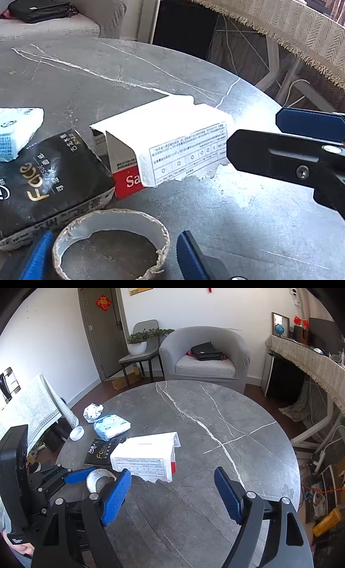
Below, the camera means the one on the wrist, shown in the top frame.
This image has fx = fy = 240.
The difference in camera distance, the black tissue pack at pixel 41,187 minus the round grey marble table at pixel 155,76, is -0.177 m.
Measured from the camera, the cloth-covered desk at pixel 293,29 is 0.713 m away.
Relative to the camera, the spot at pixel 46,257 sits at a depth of 0.097 m.
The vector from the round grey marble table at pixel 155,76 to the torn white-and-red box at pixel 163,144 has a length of 0.185 m.
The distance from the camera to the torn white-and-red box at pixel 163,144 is 0.117 m.
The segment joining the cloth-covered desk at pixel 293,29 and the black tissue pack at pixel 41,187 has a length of 0.894 m.
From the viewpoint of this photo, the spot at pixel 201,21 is 1.515 m away.
